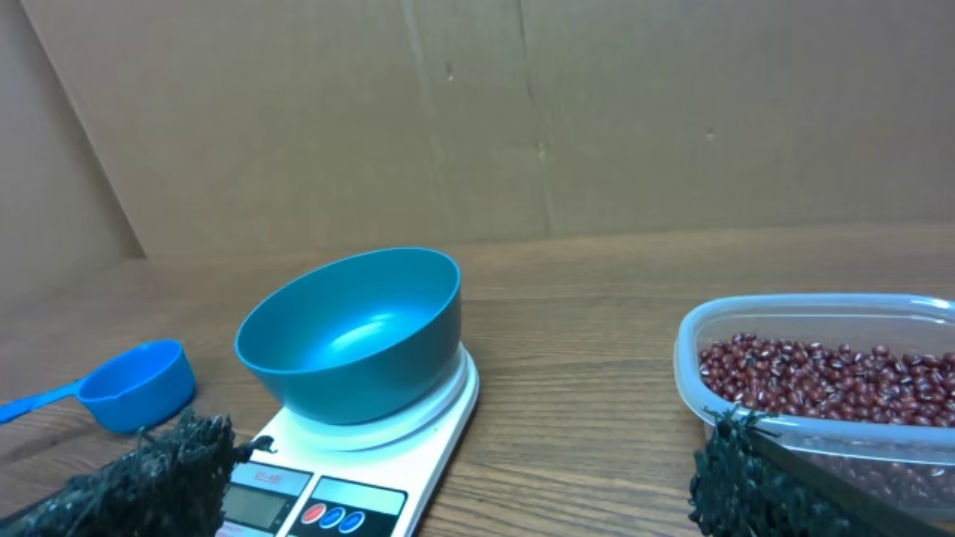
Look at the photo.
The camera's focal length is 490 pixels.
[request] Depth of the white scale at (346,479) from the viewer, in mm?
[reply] ~309 mm.
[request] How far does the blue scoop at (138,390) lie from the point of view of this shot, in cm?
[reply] ~41.4 cm.
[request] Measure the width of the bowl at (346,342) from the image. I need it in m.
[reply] ~0.135 m.
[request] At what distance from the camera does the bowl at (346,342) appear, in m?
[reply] ~0.419 m.
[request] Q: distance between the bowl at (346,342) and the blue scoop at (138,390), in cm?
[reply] ~18.5 cm.
